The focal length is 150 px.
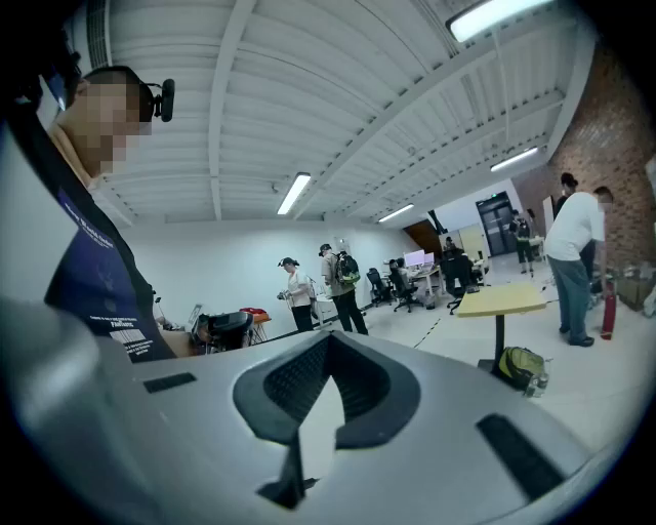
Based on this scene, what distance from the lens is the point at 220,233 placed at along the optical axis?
2851 millimetres

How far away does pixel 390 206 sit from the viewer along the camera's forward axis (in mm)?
4866

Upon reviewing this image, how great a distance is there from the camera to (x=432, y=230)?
20.233ft

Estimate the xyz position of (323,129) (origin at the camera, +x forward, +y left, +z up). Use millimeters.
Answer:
(1633, 65, 1641)

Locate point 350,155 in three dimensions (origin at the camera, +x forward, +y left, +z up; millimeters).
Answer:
(1997, -313, 1504)

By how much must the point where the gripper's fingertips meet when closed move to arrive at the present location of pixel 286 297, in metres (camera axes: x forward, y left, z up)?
(2.242, 0.655, -0.567)

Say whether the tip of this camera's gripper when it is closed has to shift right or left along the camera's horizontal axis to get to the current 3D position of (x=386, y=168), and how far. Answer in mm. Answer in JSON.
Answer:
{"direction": "right", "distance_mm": 1169}

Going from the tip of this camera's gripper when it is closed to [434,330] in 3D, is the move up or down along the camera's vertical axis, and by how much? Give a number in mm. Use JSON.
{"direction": "down", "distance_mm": 1068}

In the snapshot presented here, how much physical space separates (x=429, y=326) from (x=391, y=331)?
26.46 inches

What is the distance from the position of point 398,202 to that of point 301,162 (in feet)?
11.975

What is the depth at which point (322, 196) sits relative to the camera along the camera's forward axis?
3.462m

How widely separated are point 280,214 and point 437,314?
4.103 meters

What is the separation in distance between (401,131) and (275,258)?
3.335 m

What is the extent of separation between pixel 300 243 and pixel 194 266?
2392 millimetres

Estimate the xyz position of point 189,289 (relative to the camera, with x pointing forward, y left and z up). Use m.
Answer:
(2.285, 2.606, -0.582)

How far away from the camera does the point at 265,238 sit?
335.7 cm

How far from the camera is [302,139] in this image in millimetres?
1747

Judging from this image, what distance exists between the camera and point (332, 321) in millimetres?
3725

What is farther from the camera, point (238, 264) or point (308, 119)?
point (238, 264)

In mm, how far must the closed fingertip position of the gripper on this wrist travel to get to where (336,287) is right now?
2244

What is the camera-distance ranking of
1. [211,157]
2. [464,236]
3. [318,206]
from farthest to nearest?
1. [464,236]
2. [318,206]
3. [211,157]

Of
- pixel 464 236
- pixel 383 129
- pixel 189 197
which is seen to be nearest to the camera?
pixel 383 129

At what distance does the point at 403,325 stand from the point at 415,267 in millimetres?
2067

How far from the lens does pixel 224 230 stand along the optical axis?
114.67 inches

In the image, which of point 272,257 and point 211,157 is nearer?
point 211,157

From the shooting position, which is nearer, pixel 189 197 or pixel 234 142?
pixel 234 142

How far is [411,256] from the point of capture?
4105mm
